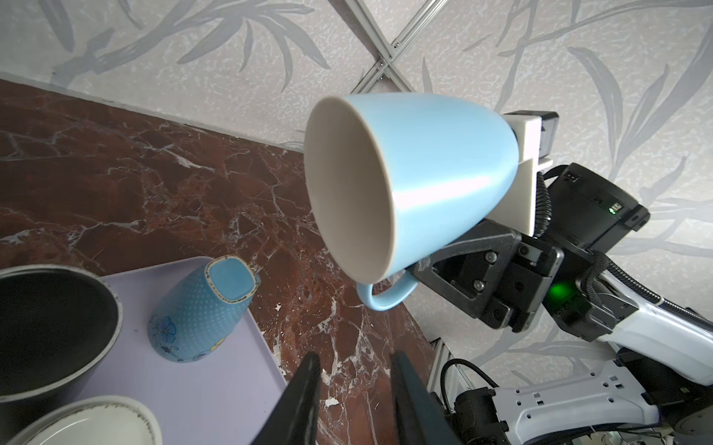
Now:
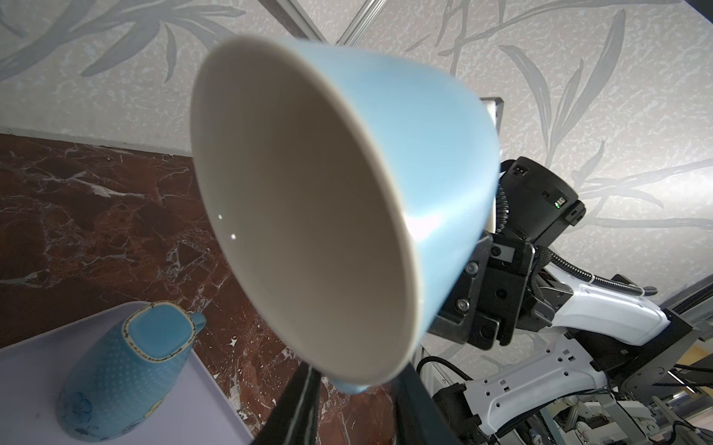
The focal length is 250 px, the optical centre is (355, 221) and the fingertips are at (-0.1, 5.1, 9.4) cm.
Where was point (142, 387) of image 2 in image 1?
[215, 322]
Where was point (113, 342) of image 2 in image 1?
[197, 281]
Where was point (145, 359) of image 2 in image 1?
[220, 298]
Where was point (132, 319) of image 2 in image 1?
[211, 265]
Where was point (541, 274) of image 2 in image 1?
[601, 280]
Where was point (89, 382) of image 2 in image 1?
[177, 310]
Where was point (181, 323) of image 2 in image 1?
[246, 276]
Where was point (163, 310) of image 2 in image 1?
[234, 263]
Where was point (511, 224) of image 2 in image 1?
[561, 230]
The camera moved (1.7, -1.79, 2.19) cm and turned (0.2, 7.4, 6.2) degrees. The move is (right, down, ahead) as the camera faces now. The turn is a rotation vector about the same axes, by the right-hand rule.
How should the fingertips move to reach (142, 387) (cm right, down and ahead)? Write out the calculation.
Same point in image 1: (215, 322)
Lens distortion: small
Corrected for the turn = (215, 322) rotated by (-0.2, -7.4, -6.2) degrees = (182, 349)
Parallax in x = 182 - 142 = 40 px
Pixels from centre = 182 - 355 = -173 px
Depth = (focal length * move right - pixels from centre * move ahead) / parallax = (250 * 1.7 - (-173) * 2.19) / 40 = (425 - (-378.87)) / 40 = 803.87 / 40 = 20.1 cm
Right of the camera ~ -17.1 cm
Down from the camera ~ 12.5 cm
From the fingertips = (right, down, depth) - fingertips = (-17.1, 12.5, 20.1) - (-0.1, 5.1, 9.4) = (-17.0, 7.4, 10.7) cm
Between the fingers? no
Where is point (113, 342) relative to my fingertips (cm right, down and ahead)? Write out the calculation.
Same point in image 1: (197, 281)
Lens distortion: small
Corrected for the turn = (197, 281) rotated by (-0.2, -7.4, -6.2) degrees = (156, 308)
Parallax in x = 156 - 113 = 43 px
Pixels from centre = 156 - 355 = -199 px
Depth = (focal length * move right - pixels from centre * move ahead) / parallax = (250 * 1.7 - (-199) * 2.19) / 43 = (425 - (-435.81)) / 43 = 860.81 / 43 = 20.0 cm
Right of the camera ~ -19.4 cm
Down from the camera ~ 9.1 cm
From the fingertips = (right, down, depth) - fingertips = (-19.4, 9.1, 20.0) - (-0.1, 5.1, 9.4) = (-19.3, 4.0, 10.6) cm
Between the fingers? no
